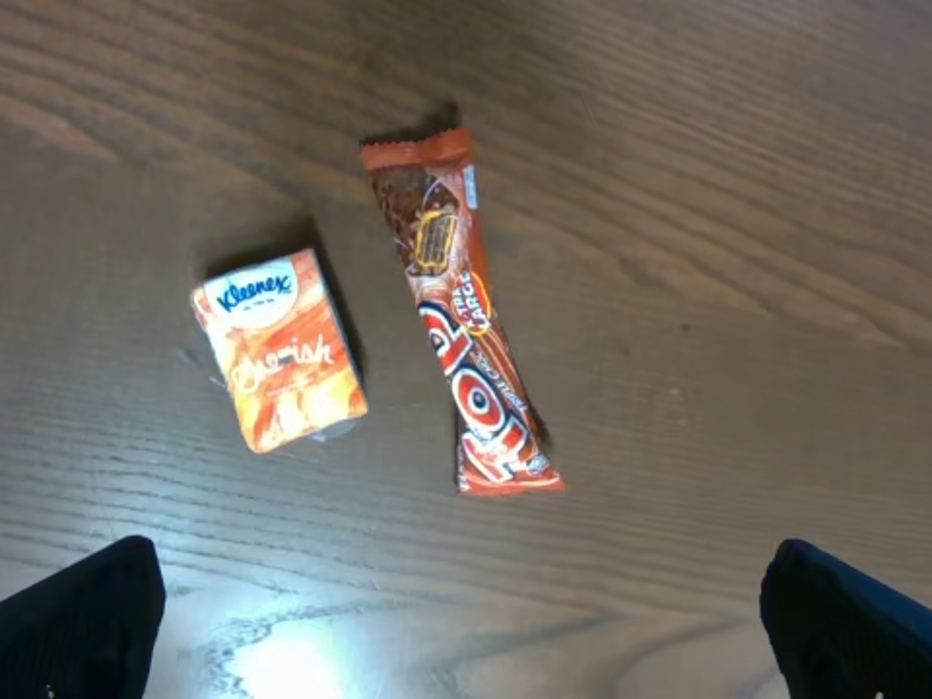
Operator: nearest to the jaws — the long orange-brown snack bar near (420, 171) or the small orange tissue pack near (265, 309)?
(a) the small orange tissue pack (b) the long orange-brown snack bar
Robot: (a) the small orange tissue pack
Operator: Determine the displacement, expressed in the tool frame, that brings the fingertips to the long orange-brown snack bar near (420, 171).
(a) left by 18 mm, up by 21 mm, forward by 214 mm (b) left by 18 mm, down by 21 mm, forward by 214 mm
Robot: (a) left by 18 mm, up by 21 mm, forward by 214 mm
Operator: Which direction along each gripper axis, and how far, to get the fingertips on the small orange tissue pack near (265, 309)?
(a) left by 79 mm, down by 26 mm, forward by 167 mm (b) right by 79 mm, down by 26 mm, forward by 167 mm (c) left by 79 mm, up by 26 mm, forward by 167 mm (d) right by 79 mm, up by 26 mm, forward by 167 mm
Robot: (a) left by 79 mm, down by 26 mm, forward by 167 mm
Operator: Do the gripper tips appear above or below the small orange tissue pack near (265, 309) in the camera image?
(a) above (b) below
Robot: (b) below
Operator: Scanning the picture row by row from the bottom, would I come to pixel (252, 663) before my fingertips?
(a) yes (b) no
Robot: (a) yes
